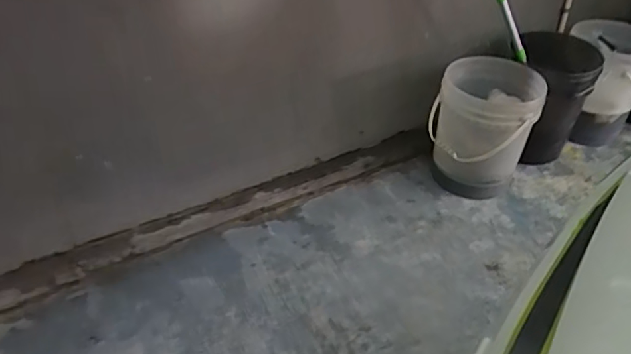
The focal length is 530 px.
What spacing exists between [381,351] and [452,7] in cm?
103.6

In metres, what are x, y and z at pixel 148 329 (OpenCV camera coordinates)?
(-0.459, 0.419, 1.462)

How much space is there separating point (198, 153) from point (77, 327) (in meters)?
0.613

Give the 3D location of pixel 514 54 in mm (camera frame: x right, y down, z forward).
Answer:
(648, -399, 1735)

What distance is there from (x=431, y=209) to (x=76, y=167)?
113.7 cm

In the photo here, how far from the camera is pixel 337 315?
146.6 centimetres

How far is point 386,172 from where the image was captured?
195.5cm

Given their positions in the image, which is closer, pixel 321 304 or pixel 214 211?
pixel 321 304

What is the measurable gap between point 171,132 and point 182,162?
0.103 m

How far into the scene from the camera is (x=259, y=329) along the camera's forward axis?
56.75 inches

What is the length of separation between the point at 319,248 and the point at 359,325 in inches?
12.71

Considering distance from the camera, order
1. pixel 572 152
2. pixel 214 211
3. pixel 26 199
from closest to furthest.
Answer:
pixel 26 199, pixel 214 211, pixel 572 152

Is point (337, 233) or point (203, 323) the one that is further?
point (337, 233)

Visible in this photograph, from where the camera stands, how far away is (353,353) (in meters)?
1.387

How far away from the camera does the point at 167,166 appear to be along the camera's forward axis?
1684 millimetres

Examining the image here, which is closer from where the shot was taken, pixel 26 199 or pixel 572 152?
pixel 26 199

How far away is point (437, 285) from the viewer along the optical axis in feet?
5.186

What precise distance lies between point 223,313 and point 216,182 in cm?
46.1

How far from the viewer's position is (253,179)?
1806 millimetres

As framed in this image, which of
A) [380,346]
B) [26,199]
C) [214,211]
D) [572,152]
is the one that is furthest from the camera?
[572,152]

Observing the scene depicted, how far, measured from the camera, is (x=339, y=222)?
1.765 m

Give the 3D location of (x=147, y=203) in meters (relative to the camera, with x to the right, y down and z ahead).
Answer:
(-0.532, 0.083, 1.682)

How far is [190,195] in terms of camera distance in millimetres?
1723
